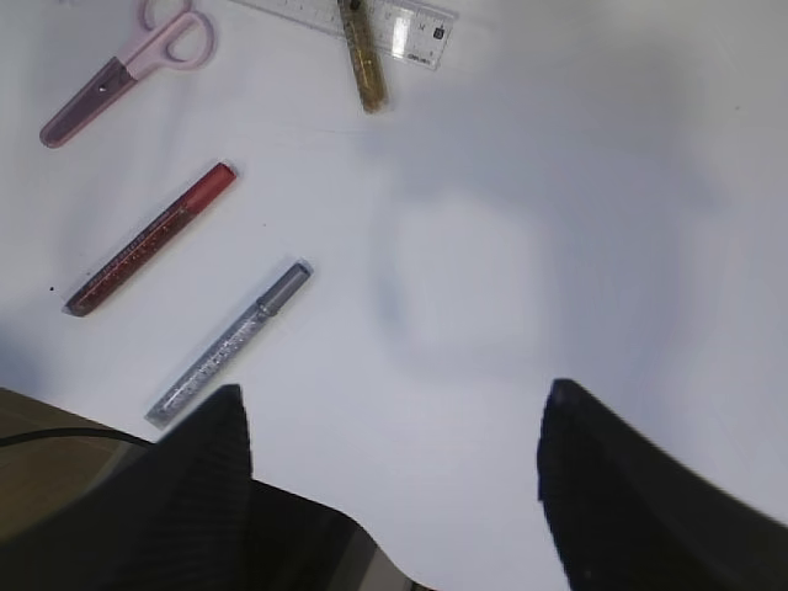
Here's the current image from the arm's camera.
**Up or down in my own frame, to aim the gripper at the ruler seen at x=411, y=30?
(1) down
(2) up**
(2)

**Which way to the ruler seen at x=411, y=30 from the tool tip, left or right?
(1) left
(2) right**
(2)

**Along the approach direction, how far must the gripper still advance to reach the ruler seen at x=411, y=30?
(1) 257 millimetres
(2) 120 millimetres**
(1)

